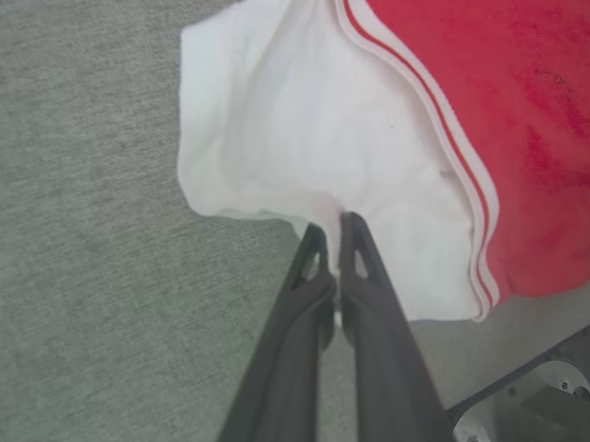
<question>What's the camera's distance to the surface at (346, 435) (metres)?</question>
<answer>0.163</answer>
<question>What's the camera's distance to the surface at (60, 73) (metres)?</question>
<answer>0.139</answer>
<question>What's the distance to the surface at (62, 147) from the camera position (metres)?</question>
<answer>0.139</answer>
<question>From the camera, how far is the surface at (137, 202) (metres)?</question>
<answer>0.143</answer>
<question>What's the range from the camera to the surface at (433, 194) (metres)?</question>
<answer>0.145</answer>
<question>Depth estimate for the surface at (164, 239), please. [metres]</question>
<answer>0.145</answer>
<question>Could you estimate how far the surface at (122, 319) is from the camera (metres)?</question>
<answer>0.144</answer>
